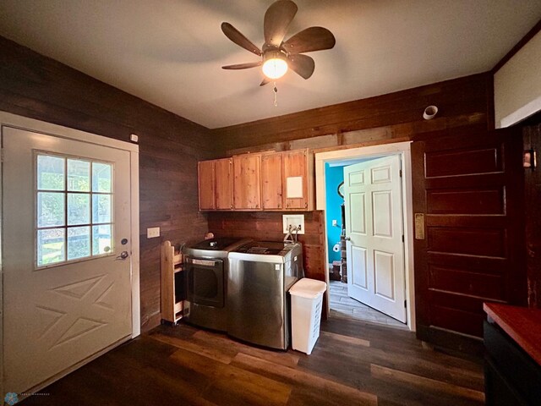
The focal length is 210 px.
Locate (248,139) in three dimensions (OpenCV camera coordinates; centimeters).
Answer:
(-34, -97, 312)

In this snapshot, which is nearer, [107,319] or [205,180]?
[107,319]

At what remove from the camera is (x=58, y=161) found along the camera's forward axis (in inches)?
67.5

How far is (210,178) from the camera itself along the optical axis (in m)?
3.03

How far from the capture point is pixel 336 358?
191 cm

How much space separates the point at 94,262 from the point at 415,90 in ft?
12.1

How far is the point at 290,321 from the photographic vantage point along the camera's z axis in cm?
209

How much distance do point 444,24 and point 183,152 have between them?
2.88m

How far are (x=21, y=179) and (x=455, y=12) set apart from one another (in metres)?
3.21

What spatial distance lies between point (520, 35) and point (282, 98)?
193 cm

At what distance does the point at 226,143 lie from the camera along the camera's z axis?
329 centimetres

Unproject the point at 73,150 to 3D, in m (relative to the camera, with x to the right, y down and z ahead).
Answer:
(-1.71, -0.46, 1.79)

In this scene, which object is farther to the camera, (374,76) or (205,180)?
(205,180)

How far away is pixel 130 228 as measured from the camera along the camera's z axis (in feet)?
7.28

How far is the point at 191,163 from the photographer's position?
3021mm

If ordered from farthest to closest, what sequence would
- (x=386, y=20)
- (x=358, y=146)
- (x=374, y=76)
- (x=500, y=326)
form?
(x=358, y=146), (x=374, y=76), (x=386, y=20), (x=500, y=326)

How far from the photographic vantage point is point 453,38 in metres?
1.55

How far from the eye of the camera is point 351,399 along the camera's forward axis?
149 centimetres

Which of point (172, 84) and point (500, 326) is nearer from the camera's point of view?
point (500, 326)

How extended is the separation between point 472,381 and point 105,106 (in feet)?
13.2

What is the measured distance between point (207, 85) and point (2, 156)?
1.66 metres

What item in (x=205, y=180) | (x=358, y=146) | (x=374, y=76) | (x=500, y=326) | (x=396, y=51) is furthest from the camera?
(x=205, y=180)

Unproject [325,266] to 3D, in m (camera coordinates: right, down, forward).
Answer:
(0.69, 0.81, 2.61)
